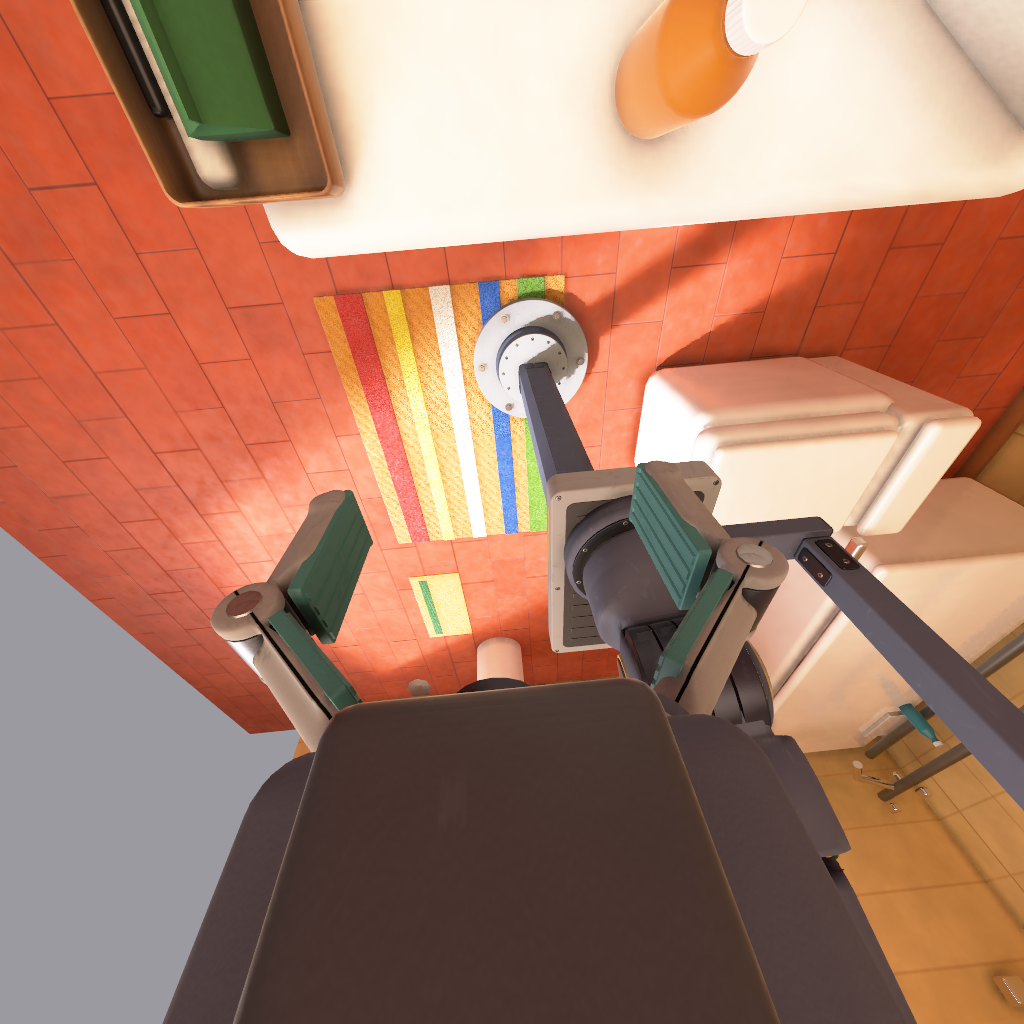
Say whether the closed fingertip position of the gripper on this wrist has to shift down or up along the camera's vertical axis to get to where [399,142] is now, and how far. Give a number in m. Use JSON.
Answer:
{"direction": "up", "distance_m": 0.281}

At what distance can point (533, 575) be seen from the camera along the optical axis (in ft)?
6.116

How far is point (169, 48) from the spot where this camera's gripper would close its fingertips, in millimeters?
322

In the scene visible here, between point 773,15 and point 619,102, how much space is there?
139 millimetres

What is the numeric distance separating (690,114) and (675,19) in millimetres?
41

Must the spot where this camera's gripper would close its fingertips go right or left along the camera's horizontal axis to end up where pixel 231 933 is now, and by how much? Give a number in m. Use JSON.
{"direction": "left", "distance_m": 0.024}

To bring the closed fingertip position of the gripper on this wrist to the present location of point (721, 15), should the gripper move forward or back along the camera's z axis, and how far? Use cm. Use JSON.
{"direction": "forward", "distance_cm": 4.3}

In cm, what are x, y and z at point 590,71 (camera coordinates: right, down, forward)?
(5.7, -32.0, 27.5)

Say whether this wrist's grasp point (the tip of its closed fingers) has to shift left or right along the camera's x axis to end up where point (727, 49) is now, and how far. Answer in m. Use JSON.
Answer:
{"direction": "right", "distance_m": 0.110}

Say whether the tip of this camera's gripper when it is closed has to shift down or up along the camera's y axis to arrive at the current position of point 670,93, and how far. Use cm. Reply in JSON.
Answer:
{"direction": "up", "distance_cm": 24.0}

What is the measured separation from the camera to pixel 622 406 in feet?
4.416

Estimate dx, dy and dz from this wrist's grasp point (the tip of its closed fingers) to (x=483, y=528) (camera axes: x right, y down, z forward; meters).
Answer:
(-0.118, 0.075, 1.500)

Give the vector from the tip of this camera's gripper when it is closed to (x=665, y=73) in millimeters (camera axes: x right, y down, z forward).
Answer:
(92, -245, 78)

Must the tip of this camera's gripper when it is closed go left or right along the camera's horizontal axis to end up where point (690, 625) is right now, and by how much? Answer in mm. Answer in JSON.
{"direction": "right", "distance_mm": 42}

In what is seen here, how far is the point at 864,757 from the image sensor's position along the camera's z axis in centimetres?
208.2

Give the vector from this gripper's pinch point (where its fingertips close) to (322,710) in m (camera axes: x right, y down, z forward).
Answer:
(-0.032, 0.042, -0.063)

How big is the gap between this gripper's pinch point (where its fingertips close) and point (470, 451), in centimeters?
129.2

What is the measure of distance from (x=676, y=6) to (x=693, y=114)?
45mm

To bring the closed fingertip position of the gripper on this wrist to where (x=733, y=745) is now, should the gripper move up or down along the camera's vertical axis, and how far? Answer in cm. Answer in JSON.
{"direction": "down", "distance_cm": 3.3}

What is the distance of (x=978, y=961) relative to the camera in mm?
1520
